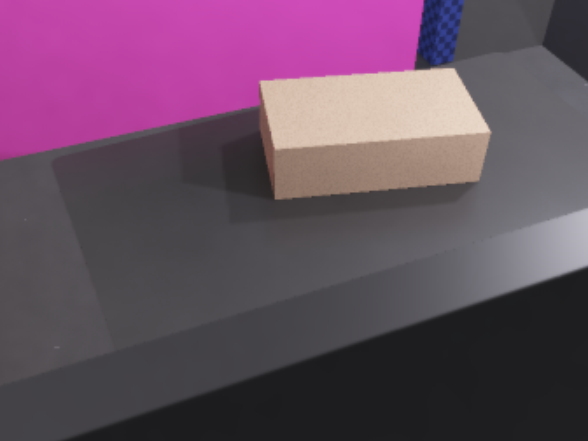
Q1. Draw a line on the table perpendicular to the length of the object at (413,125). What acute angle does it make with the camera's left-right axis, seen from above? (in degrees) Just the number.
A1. 81

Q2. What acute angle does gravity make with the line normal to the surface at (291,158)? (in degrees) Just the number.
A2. 90

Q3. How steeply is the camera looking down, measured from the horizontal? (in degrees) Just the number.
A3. 43

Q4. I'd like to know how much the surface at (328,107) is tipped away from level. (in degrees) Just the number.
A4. 0

